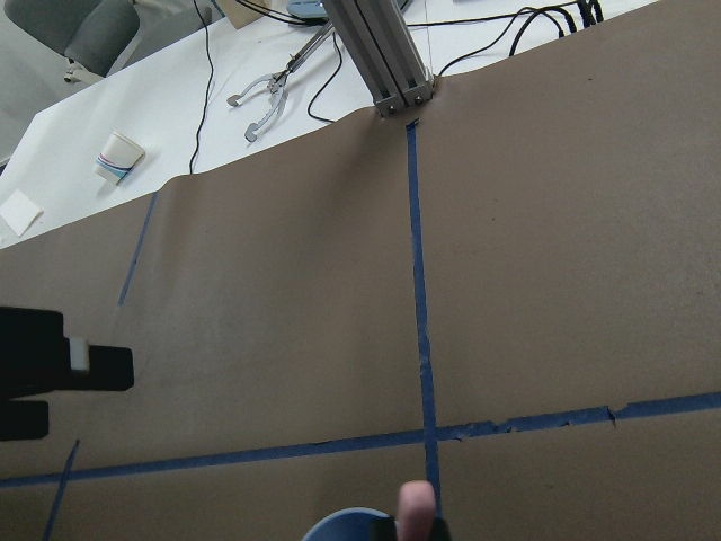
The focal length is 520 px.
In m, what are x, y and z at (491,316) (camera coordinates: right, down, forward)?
(0.106, 0.039, 0.424)

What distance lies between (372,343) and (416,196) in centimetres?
16.2

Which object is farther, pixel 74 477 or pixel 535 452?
pixel 74 477

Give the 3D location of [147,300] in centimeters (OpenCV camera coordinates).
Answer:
(-26.3, 3.9, 63.8)

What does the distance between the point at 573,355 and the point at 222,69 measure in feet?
3.298

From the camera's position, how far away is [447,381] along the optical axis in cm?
41.1

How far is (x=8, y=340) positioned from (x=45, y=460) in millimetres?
446

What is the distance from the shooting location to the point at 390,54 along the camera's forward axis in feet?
1.807

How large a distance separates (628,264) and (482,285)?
11.1cm

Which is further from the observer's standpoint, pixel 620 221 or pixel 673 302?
pixel 620 221

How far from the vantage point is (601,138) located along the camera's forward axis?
468 mm

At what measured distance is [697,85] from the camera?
1.480 feet

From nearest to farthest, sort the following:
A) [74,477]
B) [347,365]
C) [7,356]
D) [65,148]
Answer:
[7,356] → [347,365] → [74,477] → [65,148]

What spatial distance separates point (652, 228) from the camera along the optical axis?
1.321 feet

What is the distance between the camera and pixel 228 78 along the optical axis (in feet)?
3.583

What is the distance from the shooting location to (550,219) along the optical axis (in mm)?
447

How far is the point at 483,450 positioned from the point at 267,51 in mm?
949

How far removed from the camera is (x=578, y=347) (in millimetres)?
380

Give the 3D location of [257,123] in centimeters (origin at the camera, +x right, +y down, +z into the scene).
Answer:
(-18.9, -26.3, 94.2)

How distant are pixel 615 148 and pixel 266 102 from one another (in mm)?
680

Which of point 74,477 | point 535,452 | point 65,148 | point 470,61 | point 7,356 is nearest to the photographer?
point 7,356

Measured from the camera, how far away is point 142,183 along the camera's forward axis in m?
1.022
